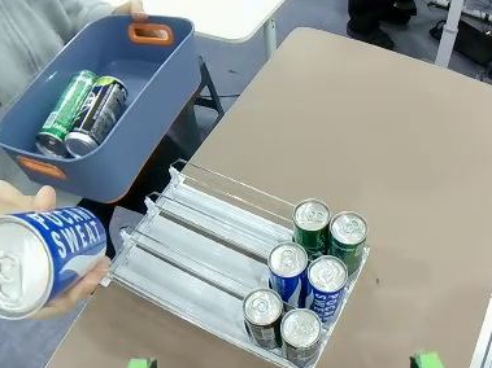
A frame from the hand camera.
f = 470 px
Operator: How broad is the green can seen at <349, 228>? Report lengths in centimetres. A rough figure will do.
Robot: 5 cm.
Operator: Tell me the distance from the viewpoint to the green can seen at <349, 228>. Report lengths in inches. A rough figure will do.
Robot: 25 in.
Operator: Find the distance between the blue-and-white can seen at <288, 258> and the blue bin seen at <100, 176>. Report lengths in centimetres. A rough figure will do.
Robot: 26 cm.
